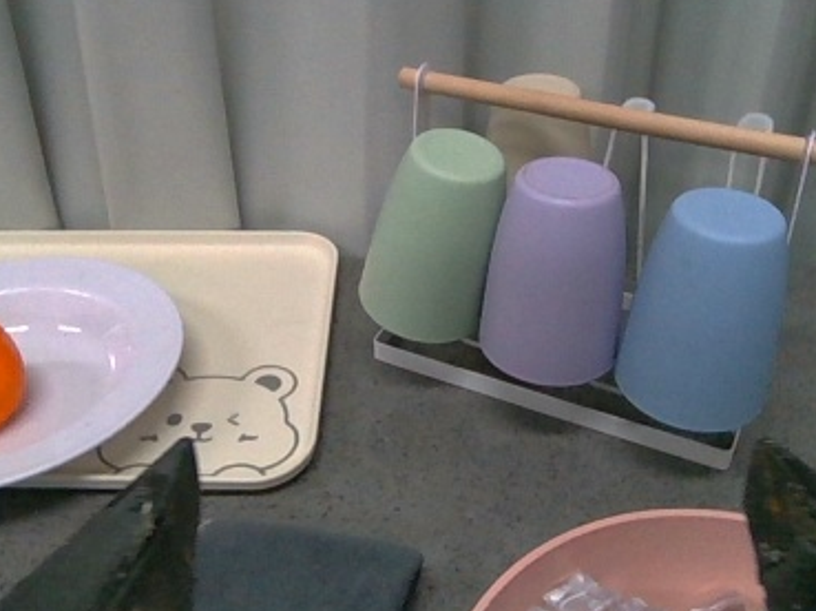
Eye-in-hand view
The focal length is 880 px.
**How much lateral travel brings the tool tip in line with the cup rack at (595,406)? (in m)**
0.115 meters to the right, more or less.

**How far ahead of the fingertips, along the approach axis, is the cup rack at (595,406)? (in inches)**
The cup rack at (595,406) is 12.9 inches ahead.

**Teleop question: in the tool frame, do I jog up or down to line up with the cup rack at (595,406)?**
The gripper should go down.

